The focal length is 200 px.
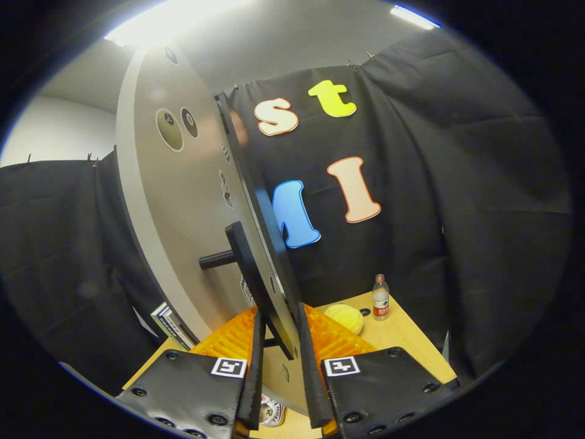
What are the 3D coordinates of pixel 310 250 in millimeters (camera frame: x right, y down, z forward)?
(75, 147, 809)

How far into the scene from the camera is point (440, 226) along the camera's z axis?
0.712 meters

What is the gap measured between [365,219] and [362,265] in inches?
8.98

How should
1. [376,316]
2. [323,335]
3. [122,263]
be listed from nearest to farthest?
1. [323,335]
2. [376,316]
3. [122,263]

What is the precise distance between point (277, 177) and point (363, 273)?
599 millimetres

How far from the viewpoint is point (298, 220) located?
0.790 meters

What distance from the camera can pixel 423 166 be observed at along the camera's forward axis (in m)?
0.695

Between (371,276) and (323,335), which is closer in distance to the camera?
(323,335)

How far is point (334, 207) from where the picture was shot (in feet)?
2.608

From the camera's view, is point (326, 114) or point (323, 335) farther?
point (326, 114)

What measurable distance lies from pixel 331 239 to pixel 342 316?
35.6 cm

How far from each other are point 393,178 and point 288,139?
18.77 inches

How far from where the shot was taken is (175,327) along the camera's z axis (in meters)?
0.542

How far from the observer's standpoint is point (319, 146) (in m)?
0.774

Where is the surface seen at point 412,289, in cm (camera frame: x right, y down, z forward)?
(58.5, 38.0, 78.4)

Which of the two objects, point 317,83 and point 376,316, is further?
point 317,83

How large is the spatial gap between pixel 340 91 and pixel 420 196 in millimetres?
654

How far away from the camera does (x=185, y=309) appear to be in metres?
0.097

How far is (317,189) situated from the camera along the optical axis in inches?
31.11

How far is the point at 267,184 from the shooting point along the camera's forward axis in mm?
784

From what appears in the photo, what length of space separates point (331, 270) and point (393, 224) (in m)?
0.353

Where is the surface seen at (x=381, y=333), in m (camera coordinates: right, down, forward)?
(0.301, 0.428, 0.510)

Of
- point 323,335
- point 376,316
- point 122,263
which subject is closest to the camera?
point 323,335
